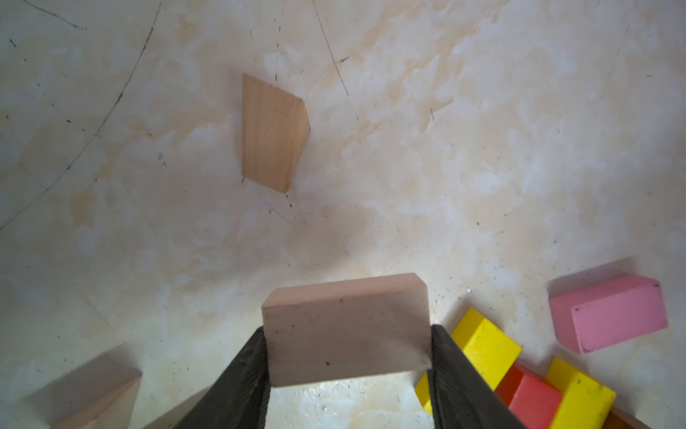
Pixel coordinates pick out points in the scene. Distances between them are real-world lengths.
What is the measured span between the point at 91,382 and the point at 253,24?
216mm

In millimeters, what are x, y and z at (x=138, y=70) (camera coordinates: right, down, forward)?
(-119, -73, 137)

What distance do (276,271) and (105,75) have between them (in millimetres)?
143

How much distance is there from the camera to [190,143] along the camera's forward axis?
13.9 cm

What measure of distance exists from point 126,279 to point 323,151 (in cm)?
13.3

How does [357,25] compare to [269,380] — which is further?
[357,25]

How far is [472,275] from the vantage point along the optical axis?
15.2cm

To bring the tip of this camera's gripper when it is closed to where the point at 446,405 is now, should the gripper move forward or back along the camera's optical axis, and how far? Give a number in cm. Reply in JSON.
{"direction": "back", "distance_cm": 1.8}

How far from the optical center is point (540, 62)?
0.504ft

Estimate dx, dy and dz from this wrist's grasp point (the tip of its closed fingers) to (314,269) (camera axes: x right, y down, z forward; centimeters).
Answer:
(-1.8, -1.5, 5.0)

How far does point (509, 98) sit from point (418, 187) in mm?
80

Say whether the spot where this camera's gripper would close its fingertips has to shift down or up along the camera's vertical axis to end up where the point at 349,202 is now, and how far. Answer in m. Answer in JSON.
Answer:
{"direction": "up", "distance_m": 0.052}

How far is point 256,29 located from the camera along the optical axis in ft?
0.462

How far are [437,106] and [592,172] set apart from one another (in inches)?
4.42

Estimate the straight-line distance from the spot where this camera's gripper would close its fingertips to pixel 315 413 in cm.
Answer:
8.6

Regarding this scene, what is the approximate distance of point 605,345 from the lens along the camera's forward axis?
0.143m

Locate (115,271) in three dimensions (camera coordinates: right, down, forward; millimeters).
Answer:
(-132, 36, 137)

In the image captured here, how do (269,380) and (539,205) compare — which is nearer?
(269,380)

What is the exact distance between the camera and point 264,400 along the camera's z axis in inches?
3.48

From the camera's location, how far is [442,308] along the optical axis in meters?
0.150

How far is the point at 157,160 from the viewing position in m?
0.138

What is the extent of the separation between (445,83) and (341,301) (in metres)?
0.137

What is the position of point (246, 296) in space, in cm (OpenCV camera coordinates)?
(-5.9, 5.0, 14.2)

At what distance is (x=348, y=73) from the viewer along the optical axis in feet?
0.475

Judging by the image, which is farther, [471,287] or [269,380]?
[471,287]
